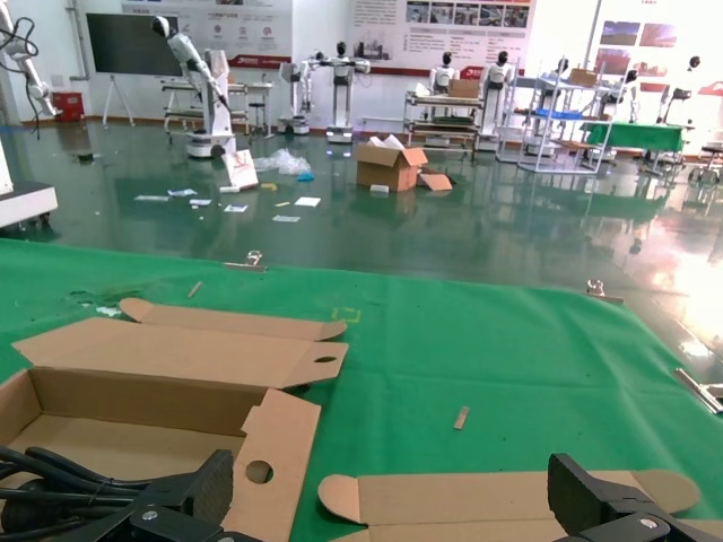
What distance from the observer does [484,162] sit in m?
5.251

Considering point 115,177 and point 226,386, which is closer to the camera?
point 226,386

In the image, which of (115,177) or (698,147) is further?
(698,147)

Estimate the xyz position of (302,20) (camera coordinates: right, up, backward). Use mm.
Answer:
(-745, 3057, -5301)

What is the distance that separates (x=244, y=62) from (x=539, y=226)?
4217 mm

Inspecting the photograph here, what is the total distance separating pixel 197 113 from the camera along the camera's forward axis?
535.9cm

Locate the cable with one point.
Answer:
[69, 480]

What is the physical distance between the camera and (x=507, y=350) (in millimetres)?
564

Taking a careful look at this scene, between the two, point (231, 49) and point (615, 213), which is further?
point (231, 49)

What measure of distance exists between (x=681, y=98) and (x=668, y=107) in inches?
5.73

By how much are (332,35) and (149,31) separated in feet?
7.221

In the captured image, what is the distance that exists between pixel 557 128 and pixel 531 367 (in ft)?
17.490

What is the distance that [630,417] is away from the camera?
0.461 m

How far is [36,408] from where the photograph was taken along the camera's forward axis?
409mm

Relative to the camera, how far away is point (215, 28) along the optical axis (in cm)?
536.3

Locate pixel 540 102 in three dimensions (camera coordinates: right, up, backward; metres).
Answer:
(1.993, 1.940, -4.961)

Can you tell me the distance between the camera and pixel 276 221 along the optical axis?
126.55 inches

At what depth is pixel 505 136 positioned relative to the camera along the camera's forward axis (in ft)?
17.764
